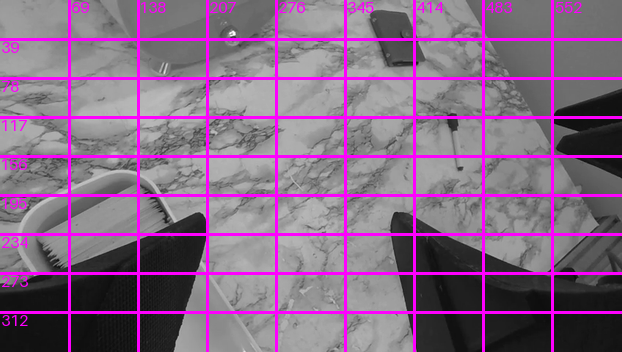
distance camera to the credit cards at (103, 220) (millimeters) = 273
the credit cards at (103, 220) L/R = left
